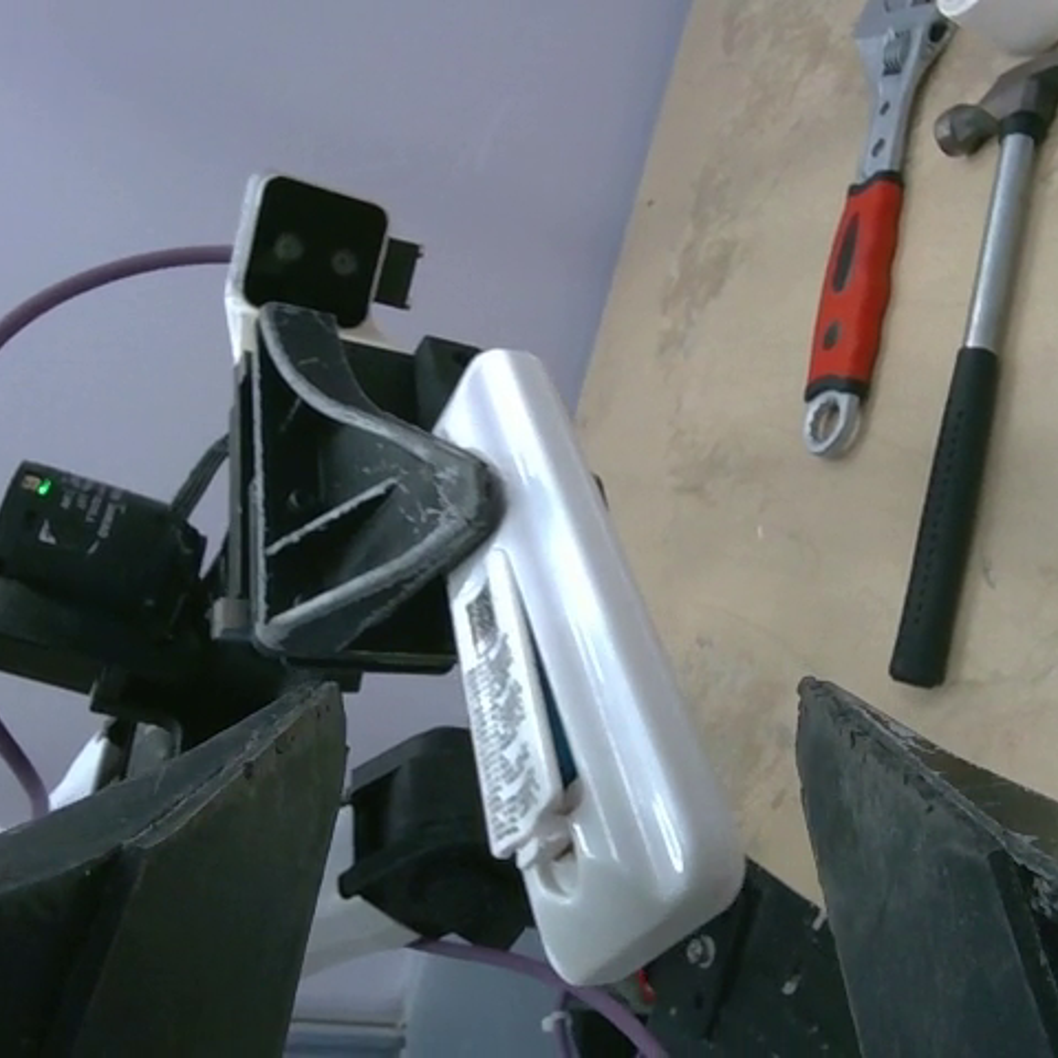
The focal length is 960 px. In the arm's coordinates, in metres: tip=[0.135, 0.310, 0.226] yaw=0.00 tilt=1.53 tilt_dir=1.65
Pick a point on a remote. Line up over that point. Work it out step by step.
Remote: pixel (598, 706)
Spot straight below the gripper: (695, 741)
Error right in the picture ≈ -0.013 m
Error up in the picture ≈ 0.010 m
Picture right, in the arm's axes = (cos(yaw), sin(yaw)) = (cos(0.00), sin(0.00)) = (1.000, 0.000)
Picture up, in the arm's axes = (-sin(yaw), cos(yaw)) = (0.000, 1.000)
Move = error right × picture right + error up × picture up = -0.013 × (1.000, 0.000) + 0.010 × (0.000, 1.000) = (-0.013, 0.010) m
New position = tip + move = (0.135, 0.310) + (-0.013, 0.010) = (0.122, 0.320) m
Length of the move = √((-0.013)² + 0.010²) = 0.016 m
Lined up before moving (within 0.02 m)? 0.016 < 0.02, so yes
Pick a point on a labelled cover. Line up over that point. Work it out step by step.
Labelled cover: pixel (503, 710)
Spot straight below the gripper: (695, 741)
Error right in the picture ≈ -0.032 m
Error up in the picture ≈ 0.016 m
Picture right, in the arm's axes = (cos(yaw), sin(yaw)) = (cos(0.00), sin(0.00)) = (1.000, 0.000)
Picture up, in the arm's axes = (-sin(yaw), cos(yaw)) = (0.000, 1.000)
Move = error right × picture right + error up × picture up = -0.032 × (1.000, 0.000) + 0.016 × (0.000, 1.000) = (-0.032, 0.016) m
New position = tip + move = (0.135, 0.310) + (-0.032, 0.016) = (0.103, 0.326) m
Length of the move = √((-0.032)² + 0.016²) = 0.036 m
Lined up before moving (within 0.02 m)? 0.036 ≥ 0.02, so no
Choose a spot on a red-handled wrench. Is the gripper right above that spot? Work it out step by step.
Red-handled wrench: pixel (856, 241)
Spot straight below the gripper: (695, 741)
Error right in the picture ≈ -0.053 m (as if seen from straight overhead; perspective puts the point's pixel right of the landing spot)
Error up in the picture ≈ 0.307 m
Picture right, in the arm's axes = (cos(yaw), sin(yaw)) = (cos(0.00), sin(0.00)) = (1.000, 0.000)
Picture up, in the arm's axes = (-sin(yaw), cos(yaw)) = (0.000, 1.000)
Move = error right × picture right + error up × picture up = -0.053 × (1.000, 0.000) + 0.307 × (0.000, 1.000) = (-0.053, 0.307) m
New position = tip + move = (0.135, 0.310) + (-0.053, 0.307) = (0.082, 0.617) m
Length of the move = √((-0.053)² + 0.307²) = 0.312 m
Lined up (within 0.02 m)? 0.312 ≥ 0.02, so no
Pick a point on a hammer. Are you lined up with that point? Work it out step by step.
Hammer: pixel (973, 419)
Spot straight below the gripper: (695, 741)
Error right in the picture ≈ -0.037 m (as if seen from straight overhead; perspective puts the point's pixel right of the landing spot)
Error up in the picture ≈ 0.181 m
Picture right, in the arm's axes = (cos(yaw), sin(yaw)) = (cos(0.00), sin(0.00)) = (1.000, 0.000)
Picture up, in the arm's axes = (-sin(yaw), cos(yaw)) = (0.000, 1.000)
Move = error right × picture right + error up × picture up = -0.037 × (1.000, 0.000) + 0.181 × (0.000, 1.000) = (-0.037, 0.181) m
New position = tip + move = (0.135, 0.310) + (-0.037, 0.181) = (0.098, 0.491) m
Length of the move = √((-0.037)² + 0.181²) = 0.185 m
Lined up (within 0.02 m)? 0.185 ≥ 0.02, so no
